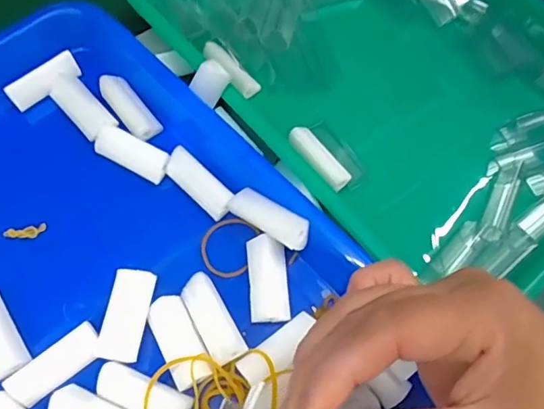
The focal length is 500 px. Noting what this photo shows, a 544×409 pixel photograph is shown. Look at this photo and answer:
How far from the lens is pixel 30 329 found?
0.26 metres

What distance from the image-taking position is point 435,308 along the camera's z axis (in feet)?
0.52

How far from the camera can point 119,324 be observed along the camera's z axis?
0.817 feet

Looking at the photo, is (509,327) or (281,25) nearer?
(509,327)

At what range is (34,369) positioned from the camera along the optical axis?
0.24 m

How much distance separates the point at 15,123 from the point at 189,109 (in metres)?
0.12

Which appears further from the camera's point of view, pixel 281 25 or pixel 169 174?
pixel 281 25

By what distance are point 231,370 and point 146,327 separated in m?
0.05

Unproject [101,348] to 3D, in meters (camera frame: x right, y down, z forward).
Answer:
(-0.084, 0.071, 0.244)

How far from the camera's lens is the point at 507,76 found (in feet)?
1.22

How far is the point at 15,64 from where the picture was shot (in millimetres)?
319

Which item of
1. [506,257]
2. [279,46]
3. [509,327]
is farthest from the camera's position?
[279,46]

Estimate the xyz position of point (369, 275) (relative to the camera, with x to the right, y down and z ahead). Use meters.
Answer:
(0.043, 0.031, 0.220)

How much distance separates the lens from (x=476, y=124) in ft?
1.26

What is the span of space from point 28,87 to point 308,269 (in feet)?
0.67

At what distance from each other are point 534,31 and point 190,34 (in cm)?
24.8

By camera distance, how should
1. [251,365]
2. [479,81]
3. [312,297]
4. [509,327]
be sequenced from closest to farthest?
[509,327] < [251,365] < [312,297] < [479,81]

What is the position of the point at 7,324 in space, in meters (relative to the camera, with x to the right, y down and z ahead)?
(-0.136, 0.061, 0.254)

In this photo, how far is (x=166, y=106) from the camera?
12.09 inches

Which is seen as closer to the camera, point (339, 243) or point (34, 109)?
point (339, 243)

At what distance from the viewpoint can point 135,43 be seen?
315 millimetres

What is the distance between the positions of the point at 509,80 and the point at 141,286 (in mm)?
301

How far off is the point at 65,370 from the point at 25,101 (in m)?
0.17
